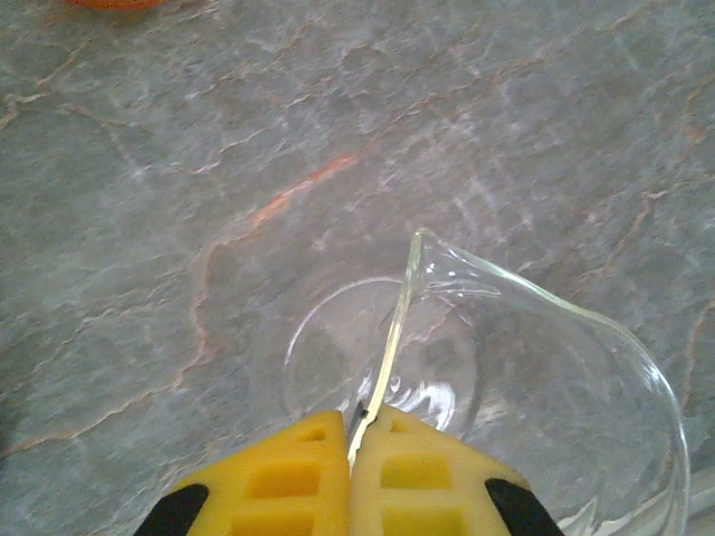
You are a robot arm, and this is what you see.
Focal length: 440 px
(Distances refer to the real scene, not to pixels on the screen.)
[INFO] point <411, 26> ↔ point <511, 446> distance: 0.20 metres
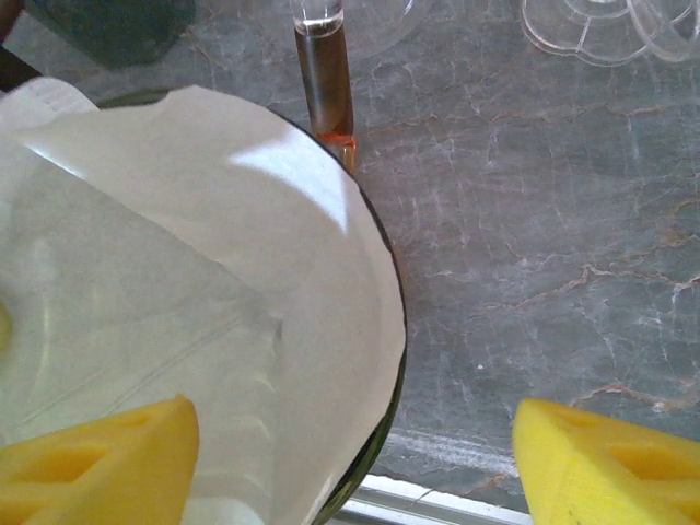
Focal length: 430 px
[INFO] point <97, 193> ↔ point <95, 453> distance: 0.06 metres
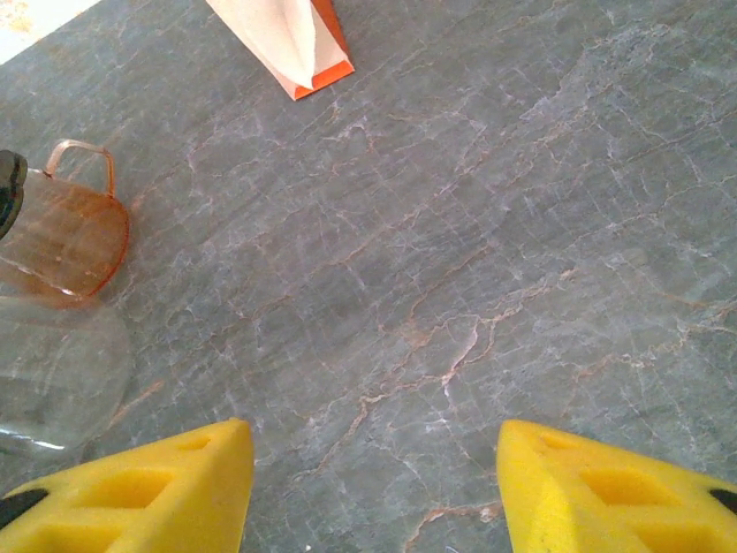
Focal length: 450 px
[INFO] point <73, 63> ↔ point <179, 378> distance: 0.45 metres
